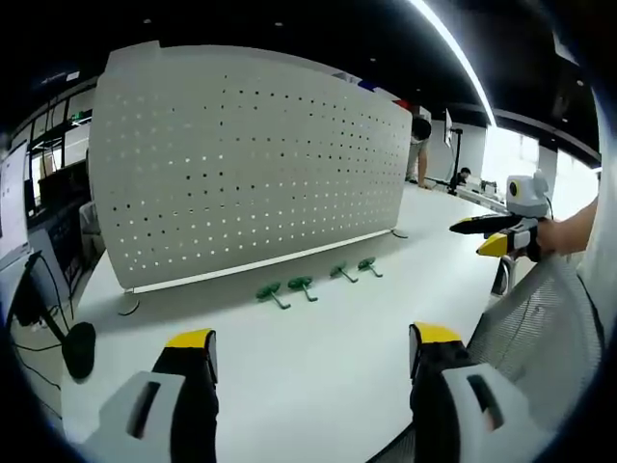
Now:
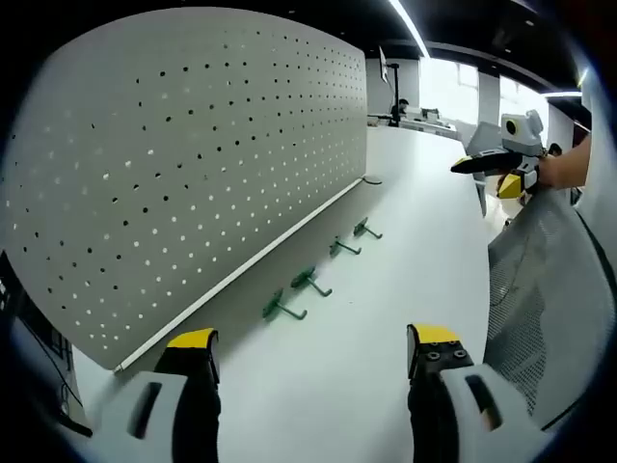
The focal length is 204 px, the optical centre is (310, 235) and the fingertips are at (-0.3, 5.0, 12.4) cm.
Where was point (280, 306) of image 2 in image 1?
[273, 295]
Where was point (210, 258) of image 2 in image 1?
[238, 245]
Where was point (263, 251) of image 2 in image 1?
[279, 258]
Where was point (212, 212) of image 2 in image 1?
[250, 213]
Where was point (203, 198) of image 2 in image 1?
[247, 200]
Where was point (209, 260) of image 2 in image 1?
[236, 246]
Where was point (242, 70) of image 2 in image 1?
[301, 116]
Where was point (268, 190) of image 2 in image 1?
[298, 212]
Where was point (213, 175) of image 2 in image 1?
[259, 187]
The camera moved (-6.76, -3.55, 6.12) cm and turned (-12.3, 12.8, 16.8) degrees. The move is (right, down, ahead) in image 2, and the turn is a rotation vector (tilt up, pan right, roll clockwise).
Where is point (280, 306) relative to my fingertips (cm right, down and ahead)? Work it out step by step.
Match in image 1: (273, 295)
Lens distortion: small
Without the rotation = (273, 295) rotated by (12.3, -12.8, -16.8) degrees = (240, 267)
Disparity in x = 240 - 280 = -40 px
Pixels from centre = 240 - 310 = -70 px
Depth = (focal length * move right - pixels from centre * move ahead) / disparity = (204 * (-6.76) - (-70) * 6.12) / (-40) = (-1379.04 - (-428.4)) / (-40) = -950.64 / (-40) = 23.8 cm
Right of the camera ~ -3.7 cm
Down from the camera ~ 8.6 cm
Offset = (right, down, depth) - fingertips = (-3.7, 8.6, 23.8) - (-0.3, 5.0, 12.4) = (-3.4, 3.6, 11.4) cm
Between the fingers? no
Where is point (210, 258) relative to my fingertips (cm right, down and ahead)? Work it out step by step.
Match in image 1: (238, 245)
Lens distortion: too large to triangulate
Depth ~ 24.2 cm
Right of the camera ~ -13.0 cm
Down from the camera ~ 3.0 cm
Offset = (right, down, depth) - fingertips = (-13.0, 3.0, 24.2) - (-0.3, 5.0, 12.4) = (-12.7, -2.0, 11.8) cm
Between the fingers? no
